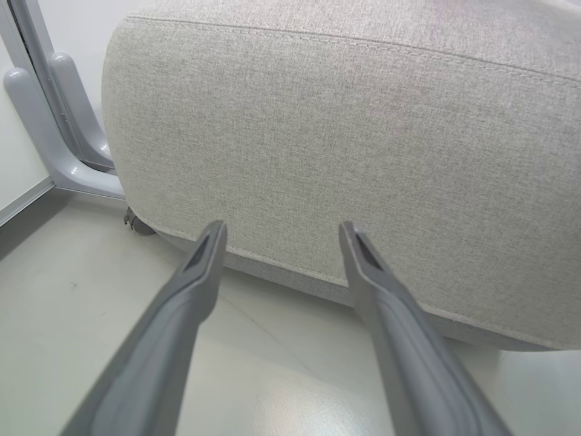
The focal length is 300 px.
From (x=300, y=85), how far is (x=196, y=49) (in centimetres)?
8.8

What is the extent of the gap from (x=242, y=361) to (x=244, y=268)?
0.112 metres

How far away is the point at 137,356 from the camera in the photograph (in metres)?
0.063

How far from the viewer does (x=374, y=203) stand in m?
0.231

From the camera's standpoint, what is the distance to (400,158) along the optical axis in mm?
205

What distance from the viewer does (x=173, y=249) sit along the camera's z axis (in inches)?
18.93

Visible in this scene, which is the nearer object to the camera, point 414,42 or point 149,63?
point 414,42

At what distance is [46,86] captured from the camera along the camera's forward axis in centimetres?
43.0

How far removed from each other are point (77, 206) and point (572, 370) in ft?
2.642

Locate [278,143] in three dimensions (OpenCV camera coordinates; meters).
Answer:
(-0.009, -0.057, 0.227)

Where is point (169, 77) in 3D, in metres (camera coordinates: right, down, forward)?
(-0.097, -0.113, 0.232)

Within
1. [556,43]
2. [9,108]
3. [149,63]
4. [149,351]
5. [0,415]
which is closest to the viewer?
[149,351]

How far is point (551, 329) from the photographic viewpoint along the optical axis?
9.90 inches

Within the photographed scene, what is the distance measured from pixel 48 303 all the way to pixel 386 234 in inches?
17.77

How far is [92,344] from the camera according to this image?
365 millimetres

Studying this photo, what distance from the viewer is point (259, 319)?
1.323 ft

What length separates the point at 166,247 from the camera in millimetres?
484

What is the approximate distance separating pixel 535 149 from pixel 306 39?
0.165 m

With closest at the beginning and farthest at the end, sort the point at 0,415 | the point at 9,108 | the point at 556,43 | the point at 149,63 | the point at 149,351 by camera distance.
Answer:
the point at 149,351, the point at 556,43, the point at 149,63, the point at 0,415, the point at 9,108

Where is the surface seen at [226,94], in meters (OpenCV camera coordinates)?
(-0.049, -0.094, 0.222)

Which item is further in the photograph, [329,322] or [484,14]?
[329,322]

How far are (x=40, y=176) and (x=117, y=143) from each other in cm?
27.2

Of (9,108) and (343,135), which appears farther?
(9,108)
